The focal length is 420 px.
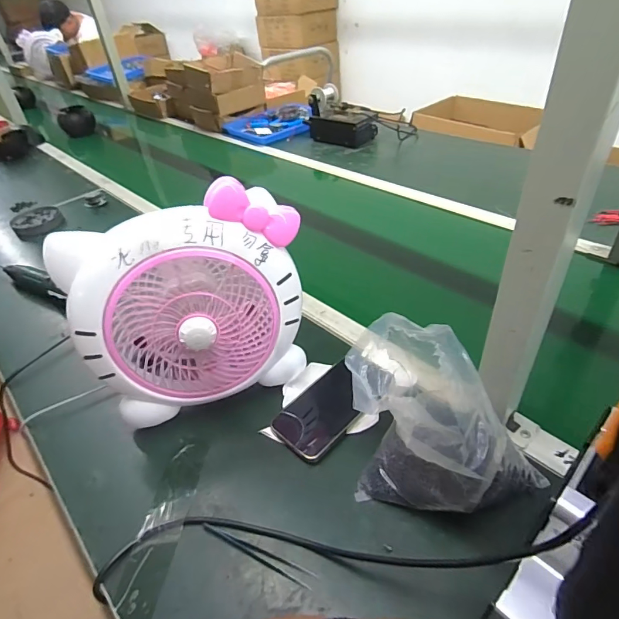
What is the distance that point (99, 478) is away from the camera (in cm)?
49.8

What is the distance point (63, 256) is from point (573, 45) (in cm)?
45.8

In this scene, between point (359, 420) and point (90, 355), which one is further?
point (359, 420)

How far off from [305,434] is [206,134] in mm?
1271

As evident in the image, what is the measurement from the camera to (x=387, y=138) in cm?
131.2

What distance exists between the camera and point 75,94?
231.5 cm

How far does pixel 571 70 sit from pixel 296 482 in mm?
442

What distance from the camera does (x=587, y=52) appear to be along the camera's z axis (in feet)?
0.851

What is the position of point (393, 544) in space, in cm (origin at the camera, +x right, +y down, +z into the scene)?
(8.1, 22.8, 40.9)

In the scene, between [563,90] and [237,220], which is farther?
[237,220]

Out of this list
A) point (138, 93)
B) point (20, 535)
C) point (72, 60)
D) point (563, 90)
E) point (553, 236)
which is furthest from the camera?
point (72, 60)

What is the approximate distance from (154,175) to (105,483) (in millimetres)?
1918

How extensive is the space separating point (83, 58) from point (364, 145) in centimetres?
177.6

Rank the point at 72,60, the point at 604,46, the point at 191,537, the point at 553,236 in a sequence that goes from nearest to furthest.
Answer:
the point at 604,46, the point at 553,236, the point at 191,537, the point at 72,60

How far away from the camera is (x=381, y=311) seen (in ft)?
2.894

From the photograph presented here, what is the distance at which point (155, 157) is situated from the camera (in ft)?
6.639

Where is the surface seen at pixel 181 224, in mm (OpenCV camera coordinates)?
(-130, -87, 428)

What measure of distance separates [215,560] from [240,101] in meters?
1.436

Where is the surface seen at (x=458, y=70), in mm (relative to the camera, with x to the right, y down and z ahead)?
(883, -1417, 2489)

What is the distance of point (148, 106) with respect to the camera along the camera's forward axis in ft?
5.918

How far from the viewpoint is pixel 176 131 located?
176.4cm

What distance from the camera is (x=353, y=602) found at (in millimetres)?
379
